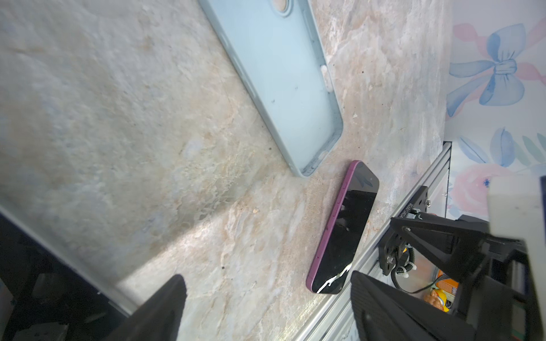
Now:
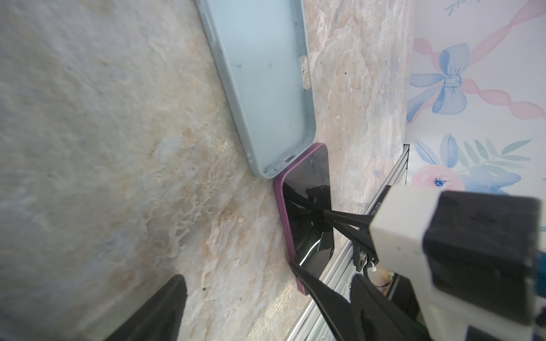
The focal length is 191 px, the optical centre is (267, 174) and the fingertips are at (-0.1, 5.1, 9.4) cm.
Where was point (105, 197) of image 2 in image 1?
[147, 185]
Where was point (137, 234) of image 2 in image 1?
[170, 215]
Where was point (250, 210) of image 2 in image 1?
[263, 203]
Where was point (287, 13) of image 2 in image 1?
[303, 33]
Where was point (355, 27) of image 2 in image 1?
[373, 25]
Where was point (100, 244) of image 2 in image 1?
[144, 221]
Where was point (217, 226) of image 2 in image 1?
[234, 215]
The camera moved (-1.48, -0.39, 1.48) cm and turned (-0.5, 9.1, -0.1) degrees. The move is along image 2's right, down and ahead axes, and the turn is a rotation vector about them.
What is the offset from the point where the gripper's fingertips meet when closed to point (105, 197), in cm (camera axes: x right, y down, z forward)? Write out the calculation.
In image 1: (147, 185)
Lens distortion: small, but non-square pixels can throw off triangulation
Estimated depth ≈ 7.7 cm
Right of the camera = (x - centre x) * depth / focal length = (105 - 267) * 7.7 / 191 = -6.5 cm
Down from the camera = (y - centre y) * depth / focal length = (197 - 174) * 7.7 / 191 = 0.9 cm
Offset = (right, down, depth) - fingertips = (-6.5, 0.9, 7.7) - (-0.1, 5.1, 9.4) = (-6.4, -4.2, -1.7) cm
If I closed now, would that point be between the fingertips? no
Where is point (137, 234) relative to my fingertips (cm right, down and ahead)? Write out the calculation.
In image 1: (170, 215)
Lens distortion: small
Without the rotation = (170, 215) rotated by (0.5, -9.1, 0.1) degrees = (128, 217)
Disparity in y = 217 - 234 = -17 px
Pixels from centre = 217 - 174 = 43 px
Depth = (focal length * move down - pixels from centre * move ahead) / disparity = (191 * (-0.39) - 43 * 1.48) / (-17) = (-74.49 - 63.64) / (-17) = -138.13 / (-17) = 8.1 cm
Right of the camera ≈ -5.6 cm
Down from the camera ≈ 2.4 cm
Offset = (right, down, depth) - fingertips = (-5.6, 2.4, 8.1) - (-0.1, 5.1, 9.4) = (-5.5, -2.7, -1.3) cm
If I closed now, would that point be between the fingertips? no
